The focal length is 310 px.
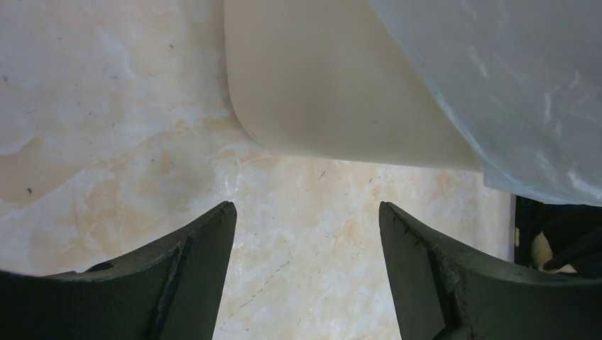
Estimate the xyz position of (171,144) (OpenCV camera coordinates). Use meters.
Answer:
(-0.083, -0.016, 0.188)

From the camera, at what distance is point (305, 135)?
16.2cm

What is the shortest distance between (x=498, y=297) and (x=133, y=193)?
0.598 ft

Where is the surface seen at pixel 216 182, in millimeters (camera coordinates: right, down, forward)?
(-61, 8, 207)

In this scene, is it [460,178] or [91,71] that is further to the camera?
[460,178]

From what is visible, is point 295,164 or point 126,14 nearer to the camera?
point 126,14

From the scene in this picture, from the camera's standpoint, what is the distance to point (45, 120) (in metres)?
0.152

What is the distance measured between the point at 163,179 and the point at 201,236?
9.9 centimetres

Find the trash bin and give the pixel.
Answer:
(334, 85)

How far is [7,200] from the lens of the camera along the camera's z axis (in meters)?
0.145

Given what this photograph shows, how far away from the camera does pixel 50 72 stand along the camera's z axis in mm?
152

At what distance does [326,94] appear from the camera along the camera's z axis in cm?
13.7

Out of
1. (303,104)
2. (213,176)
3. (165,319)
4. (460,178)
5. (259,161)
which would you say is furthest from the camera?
(460,178)

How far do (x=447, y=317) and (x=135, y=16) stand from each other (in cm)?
20.7

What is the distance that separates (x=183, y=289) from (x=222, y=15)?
0.180 metres

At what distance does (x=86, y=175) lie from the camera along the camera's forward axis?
0.536 feet

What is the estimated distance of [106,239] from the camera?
0.170 m

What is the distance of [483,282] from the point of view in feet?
0.204
